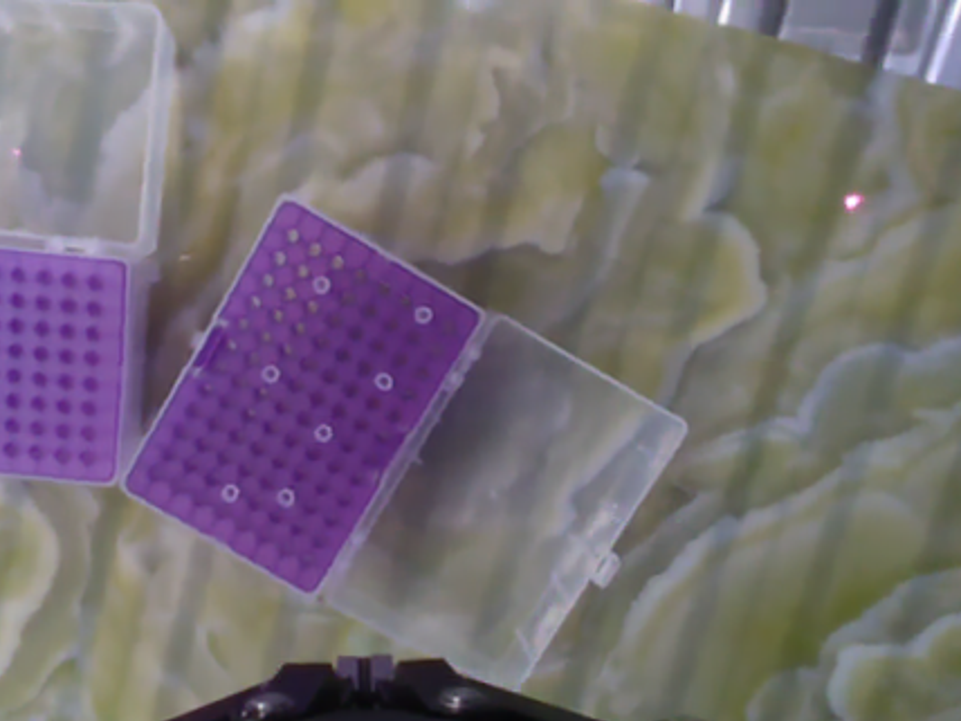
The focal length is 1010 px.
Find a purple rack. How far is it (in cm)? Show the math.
Location: (304, 396)
Opposite edges: (223, 543), (386, 256)
Span in the image = √((386 - 223)² + (543 - 256)²) = 330 px
Real span ≈ 11.8 cm
Depth = focal length · real span / span in the image = 1010 · 11.8 / 330 = 36.1 cm
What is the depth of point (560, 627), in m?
0.410
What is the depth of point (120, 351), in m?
0.356
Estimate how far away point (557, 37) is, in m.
0.376
